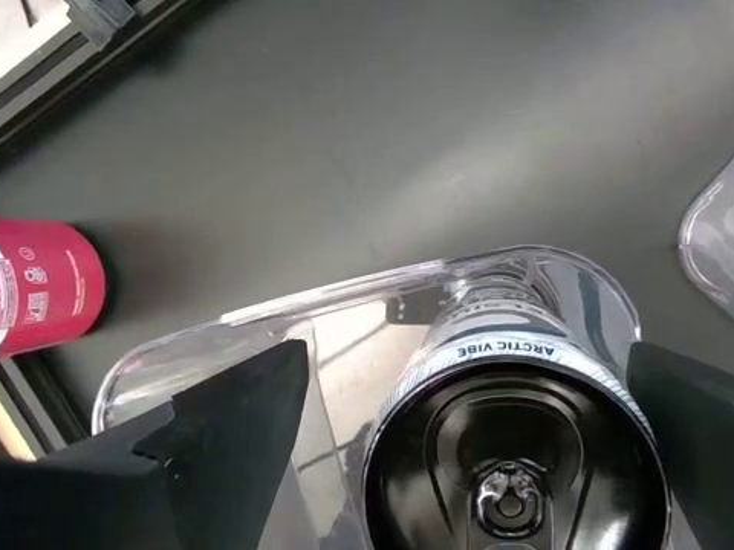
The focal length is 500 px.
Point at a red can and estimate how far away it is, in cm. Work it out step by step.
Position in the image: (14, 268)
Opposite edges: (16, 220), (16, 352)
Apparent size = 352 - 220 = 132 px
Physical size ≈ 6.0 cm
Depth = focal length · physical size / apparent size = 500 · 6.0 / 132 = 22.7 cm
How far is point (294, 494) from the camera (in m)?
0.26
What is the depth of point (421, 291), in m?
0.25
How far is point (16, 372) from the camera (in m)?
0.26
